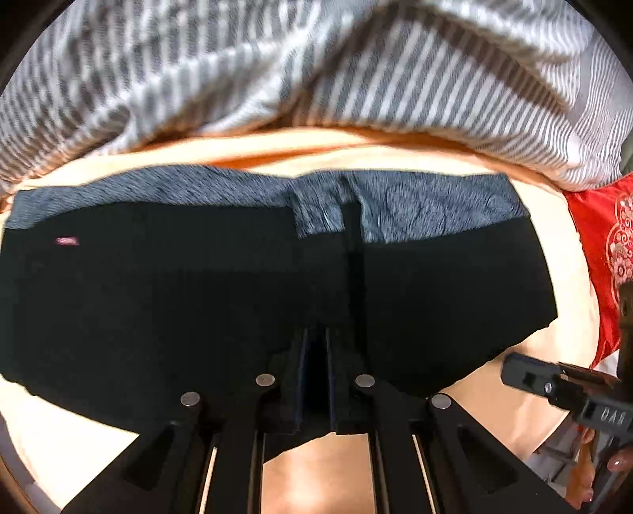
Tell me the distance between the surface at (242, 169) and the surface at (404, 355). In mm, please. 186 millimeters
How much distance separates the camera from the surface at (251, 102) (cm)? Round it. 15 centimeters
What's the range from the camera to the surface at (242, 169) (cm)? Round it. 18 centimeters
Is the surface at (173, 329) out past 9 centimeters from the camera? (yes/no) Yes
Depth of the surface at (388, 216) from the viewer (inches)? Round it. 7 inches
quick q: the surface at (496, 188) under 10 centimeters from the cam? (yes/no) No
